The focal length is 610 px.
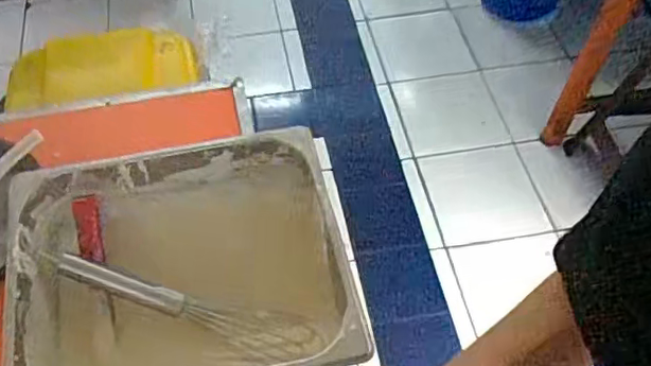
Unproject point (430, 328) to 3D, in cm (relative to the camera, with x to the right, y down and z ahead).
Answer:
(26.4, 36.9, 160.8)

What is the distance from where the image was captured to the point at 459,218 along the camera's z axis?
2.02m

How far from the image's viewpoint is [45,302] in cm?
60.0

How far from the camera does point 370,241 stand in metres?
1.69

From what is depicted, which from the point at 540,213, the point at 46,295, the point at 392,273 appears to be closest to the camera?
the point at 46,295

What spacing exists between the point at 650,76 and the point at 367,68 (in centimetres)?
77.9

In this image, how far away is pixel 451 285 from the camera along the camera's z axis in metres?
1.69

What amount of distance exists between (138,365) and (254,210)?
217 millimetres

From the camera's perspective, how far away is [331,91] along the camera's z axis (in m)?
1.86

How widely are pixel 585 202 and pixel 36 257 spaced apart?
1872 millimetres

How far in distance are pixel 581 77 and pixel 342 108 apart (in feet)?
2.20

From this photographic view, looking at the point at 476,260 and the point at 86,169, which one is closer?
the point at 86,169

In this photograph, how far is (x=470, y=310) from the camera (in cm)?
170.5

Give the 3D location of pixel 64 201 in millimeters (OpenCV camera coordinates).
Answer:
(-280, 20, 632)

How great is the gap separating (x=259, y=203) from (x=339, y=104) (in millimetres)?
1160

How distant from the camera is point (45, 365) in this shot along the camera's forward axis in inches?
23.61

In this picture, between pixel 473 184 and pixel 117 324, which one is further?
pixel 473 184

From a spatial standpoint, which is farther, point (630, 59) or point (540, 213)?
point (540, 213)

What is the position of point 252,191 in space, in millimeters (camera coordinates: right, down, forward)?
(-85, 10, 705)

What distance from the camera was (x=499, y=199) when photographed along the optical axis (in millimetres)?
2035

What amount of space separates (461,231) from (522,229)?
22.5 cm

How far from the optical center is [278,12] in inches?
83.46

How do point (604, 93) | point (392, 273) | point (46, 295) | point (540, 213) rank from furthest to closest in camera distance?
1. point (540, 213)
2. point (604, 93)
3. point (392, 273)
4. point (46, 295)
